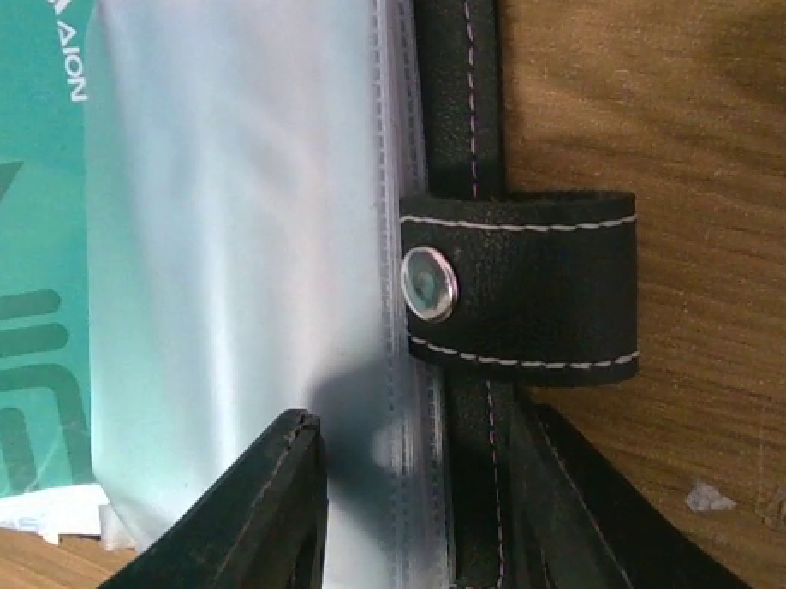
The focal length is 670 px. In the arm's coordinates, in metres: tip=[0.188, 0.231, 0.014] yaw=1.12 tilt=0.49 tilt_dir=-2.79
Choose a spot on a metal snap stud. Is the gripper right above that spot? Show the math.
Metal snap stud: pixel (427, 279)
Going straight down, the gripper lands at: (420, 445)
Gap right in the image ≈ 0.005 m
Gap up in the image ≈ 0.027 m
Image right, in the arm's axes = (cos(yaw), sin(yaw)) = (cos(1.12), sin(1.12)) = (0.436, 0.900)
Image up, in the arm's axes = (-sin(yaw), cos(yaw)) = (-0.900, 0.436)
Move = gap right · image right + gap up · image up = 0.005 · (0.436, 0.900) + 0.027 · (-0.900, 0.436) = (-0.022, 0.016) m
Target = tip + move = (0.188, 0.231) + (-0.022, 0.016) = (0.166, 0.247) m
Length of the move = √((-0.022)² + 0.016²) = 0.027 m
Lined up (within 0.02 m)? 0.027 ≥ 0.02, so no
